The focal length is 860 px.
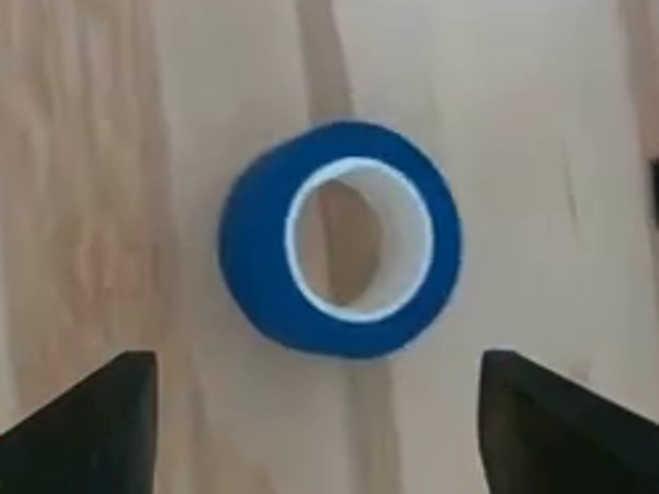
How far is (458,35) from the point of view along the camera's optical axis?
0.896 ft

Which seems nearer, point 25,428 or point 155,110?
point 25,428

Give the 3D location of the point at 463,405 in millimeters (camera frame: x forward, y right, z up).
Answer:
(267, 40, -48)

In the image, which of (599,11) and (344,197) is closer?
(344,197)

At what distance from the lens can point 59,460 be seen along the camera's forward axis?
7.2 centimetres

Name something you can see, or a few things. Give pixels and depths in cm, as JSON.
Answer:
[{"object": "blue tape roll", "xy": [341, 243], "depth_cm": 25.2}]

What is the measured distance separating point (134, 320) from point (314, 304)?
0.048 m

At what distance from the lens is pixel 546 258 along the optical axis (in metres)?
0.283

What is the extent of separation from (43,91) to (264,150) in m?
0.063

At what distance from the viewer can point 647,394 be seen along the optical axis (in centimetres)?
29.9

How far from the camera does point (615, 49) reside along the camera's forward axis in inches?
11.83

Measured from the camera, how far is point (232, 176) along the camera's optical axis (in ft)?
0.779

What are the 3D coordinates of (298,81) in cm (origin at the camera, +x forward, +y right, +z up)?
(24.8, -0.9, 4.8)

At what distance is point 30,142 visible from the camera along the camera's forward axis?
214 millimetres

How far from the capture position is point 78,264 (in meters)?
0.218

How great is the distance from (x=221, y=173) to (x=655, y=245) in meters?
0.156

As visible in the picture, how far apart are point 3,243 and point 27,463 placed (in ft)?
0.498

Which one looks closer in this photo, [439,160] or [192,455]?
[192,455]
